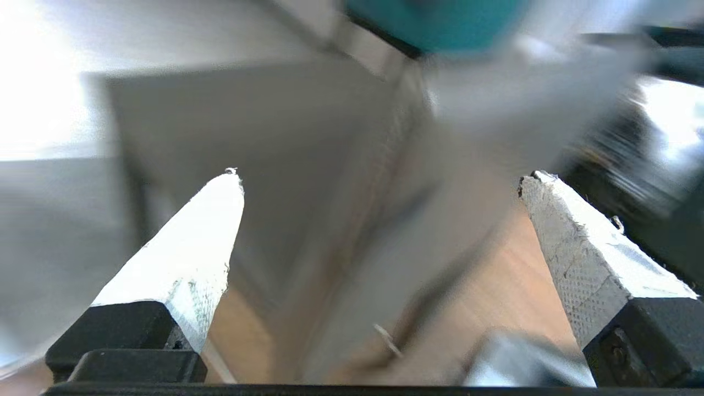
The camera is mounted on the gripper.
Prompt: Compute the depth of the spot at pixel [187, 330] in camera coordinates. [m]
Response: 0.084 metres or so.

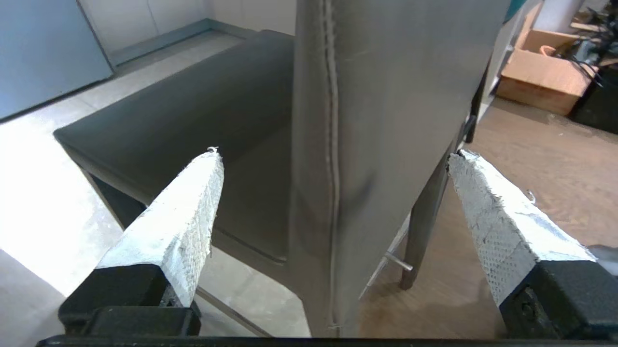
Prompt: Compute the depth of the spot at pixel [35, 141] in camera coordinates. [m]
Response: 1.280 metres or so.

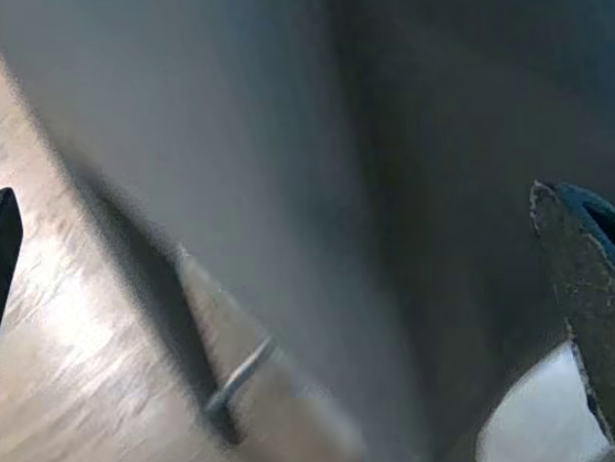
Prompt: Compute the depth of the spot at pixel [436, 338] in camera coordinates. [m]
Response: 0.213 metres or so.

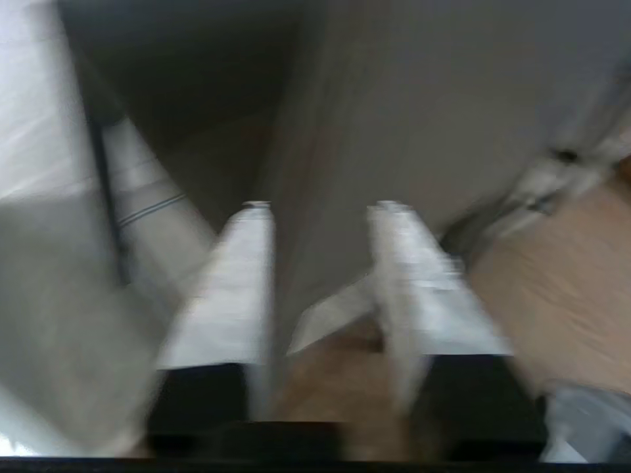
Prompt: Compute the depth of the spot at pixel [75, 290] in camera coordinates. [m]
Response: 0.809 metres or so.

